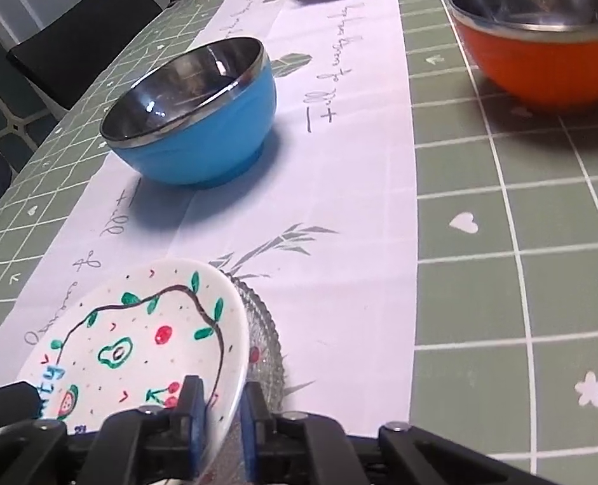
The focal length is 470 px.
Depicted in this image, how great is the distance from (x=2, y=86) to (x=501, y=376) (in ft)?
6.23

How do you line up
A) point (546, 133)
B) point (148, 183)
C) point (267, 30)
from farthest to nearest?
point (267, 30), point (148, 183), point (546, 133)

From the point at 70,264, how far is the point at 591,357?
34.6 cm

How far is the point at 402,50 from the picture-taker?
39.5 centimetres

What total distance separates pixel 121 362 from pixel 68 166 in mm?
368

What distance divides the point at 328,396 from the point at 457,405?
55mm

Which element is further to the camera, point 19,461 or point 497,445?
point 497,445

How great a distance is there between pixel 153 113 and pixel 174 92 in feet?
0.08

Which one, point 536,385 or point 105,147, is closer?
point 536,385

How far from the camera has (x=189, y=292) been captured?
0.639ft

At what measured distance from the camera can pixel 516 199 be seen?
0.23 m

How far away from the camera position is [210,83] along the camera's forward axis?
354 millimetres

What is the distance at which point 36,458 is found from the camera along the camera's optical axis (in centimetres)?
6.4

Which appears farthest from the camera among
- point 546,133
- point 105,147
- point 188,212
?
point 105,147

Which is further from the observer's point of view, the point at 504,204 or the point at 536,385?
the point at 504,204

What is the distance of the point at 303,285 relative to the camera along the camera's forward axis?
0.24 meters

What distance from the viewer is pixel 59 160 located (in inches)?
19.98

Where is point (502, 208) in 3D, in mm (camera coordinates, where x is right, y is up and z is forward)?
(108, 19, 233)

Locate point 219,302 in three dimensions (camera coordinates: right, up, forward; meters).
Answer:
(-0.030, -0.023, 0.180)

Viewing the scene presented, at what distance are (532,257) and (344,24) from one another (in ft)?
1.22

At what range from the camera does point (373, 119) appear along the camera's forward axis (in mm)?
330

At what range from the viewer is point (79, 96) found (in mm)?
737

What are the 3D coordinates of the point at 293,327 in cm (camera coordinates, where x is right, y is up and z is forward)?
(-0.2, -4.1, 22.5)
